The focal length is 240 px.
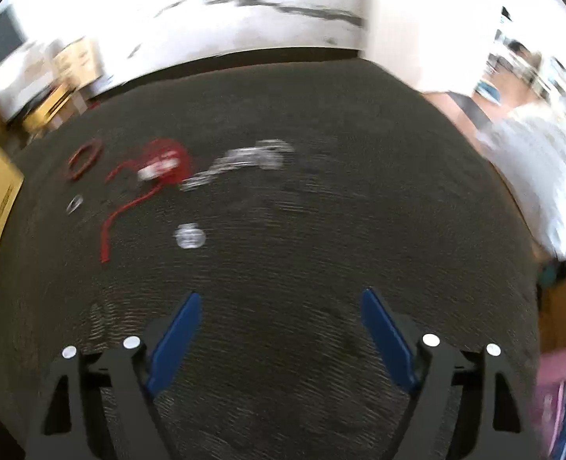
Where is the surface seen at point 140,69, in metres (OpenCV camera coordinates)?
(-0.931, -1.054, 1.110)

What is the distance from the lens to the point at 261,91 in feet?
0.827

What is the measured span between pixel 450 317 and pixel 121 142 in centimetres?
36.1

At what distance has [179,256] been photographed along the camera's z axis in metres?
0.155

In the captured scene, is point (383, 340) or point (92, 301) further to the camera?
point (92, 301)

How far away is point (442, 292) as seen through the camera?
13.3 centimetres

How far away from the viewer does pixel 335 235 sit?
0.517ft

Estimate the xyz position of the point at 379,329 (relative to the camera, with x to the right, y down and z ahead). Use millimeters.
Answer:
(41, 42, 90)

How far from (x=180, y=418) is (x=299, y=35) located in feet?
5.206

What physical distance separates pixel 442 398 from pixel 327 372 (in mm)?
82

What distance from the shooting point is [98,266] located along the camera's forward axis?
0.152 m

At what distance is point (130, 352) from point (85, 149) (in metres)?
0.317

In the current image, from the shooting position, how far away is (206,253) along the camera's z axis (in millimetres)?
155

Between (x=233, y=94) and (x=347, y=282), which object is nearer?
(x=347, y=282)

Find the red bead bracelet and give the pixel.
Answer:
(84, 158)

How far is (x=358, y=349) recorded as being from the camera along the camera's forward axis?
0.122 meters

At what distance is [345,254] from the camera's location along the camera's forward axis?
151 millimetres

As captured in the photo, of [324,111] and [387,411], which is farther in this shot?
[324,111]
